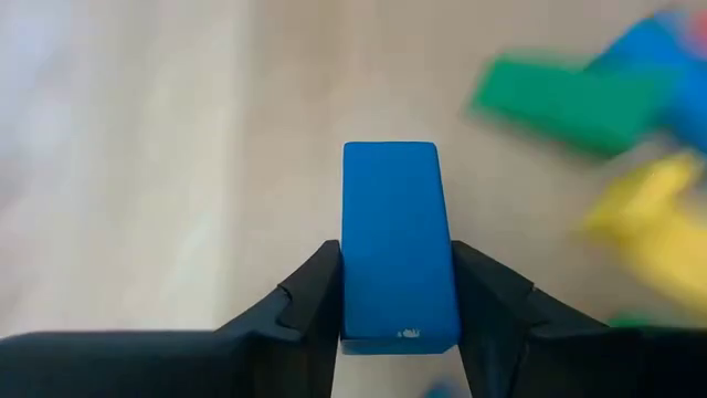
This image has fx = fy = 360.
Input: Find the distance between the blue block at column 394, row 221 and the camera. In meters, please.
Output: 0.095
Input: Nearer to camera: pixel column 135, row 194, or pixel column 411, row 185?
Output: pixel column 411, row 185
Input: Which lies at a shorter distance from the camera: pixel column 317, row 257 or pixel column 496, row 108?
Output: pixel column 317, row 257
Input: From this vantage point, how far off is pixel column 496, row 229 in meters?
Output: 0.149
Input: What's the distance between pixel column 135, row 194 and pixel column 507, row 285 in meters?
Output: 0.164
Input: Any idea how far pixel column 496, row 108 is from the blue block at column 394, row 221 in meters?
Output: 0.086
